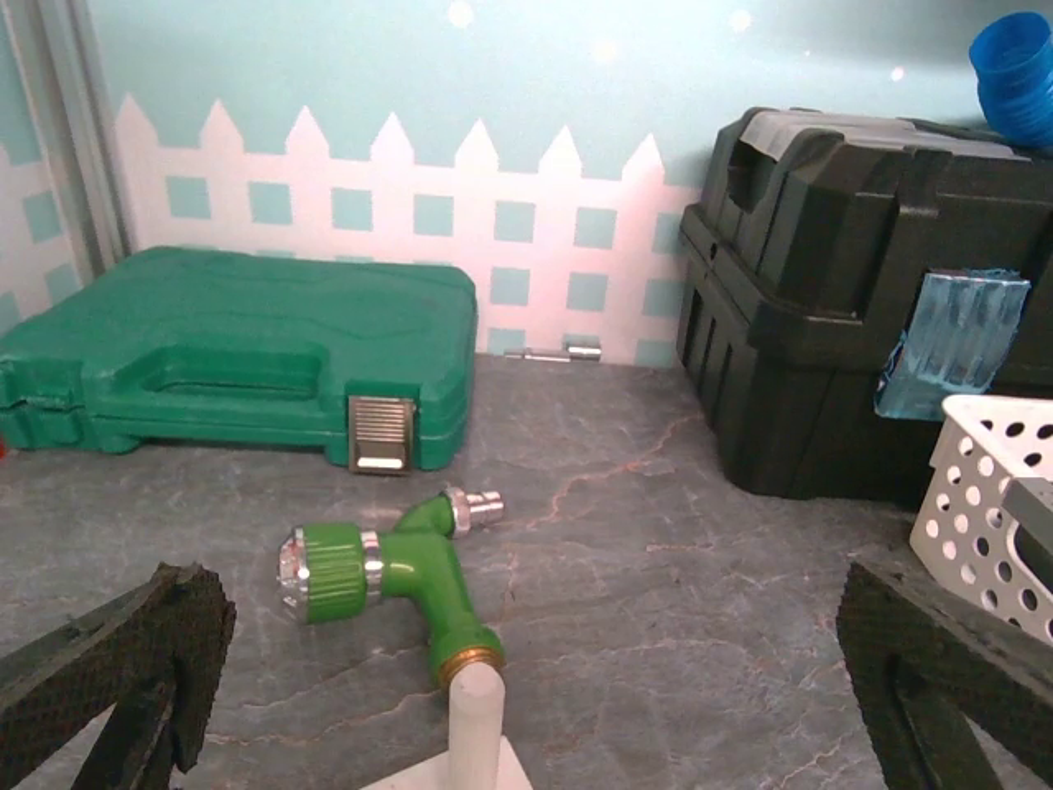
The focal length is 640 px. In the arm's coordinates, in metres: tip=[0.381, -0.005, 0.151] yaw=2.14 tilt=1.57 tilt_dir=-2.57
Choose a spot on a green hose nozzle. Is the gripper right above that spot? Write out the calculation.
Green hose nozzle: pixel (387, 568)
Where the gripper would land: below the picture
Offset right in the picture ≈ -0.058 m
Offset up in the picture ≈ 0.137 m
Picture right, in the arm's axes = (cos(yaw), sin(yaw)) = (cos(2.14), sin(2.14)) = (-0.539, 0.842)
Picture up, in the arm's axes = (-sin(yaw), cos(yaw)) = (-0.842, -0.539)
Move = offset right × picture right + offset up × picture up = -0.058 × (-0.539, 0.842) + 0.137 × (-0.842, -0.539) = (-0.084, -0.123) m
New position = tip + move = (0.381, -0.005) + (-0.084, -0.123) = (0.297, -0.128) m
Distance to move = √((-0.084)² + (-0.123)²) = 0.149 m
Lined up (within 0.02 m)? 0.149 ≥ 0.02, so no
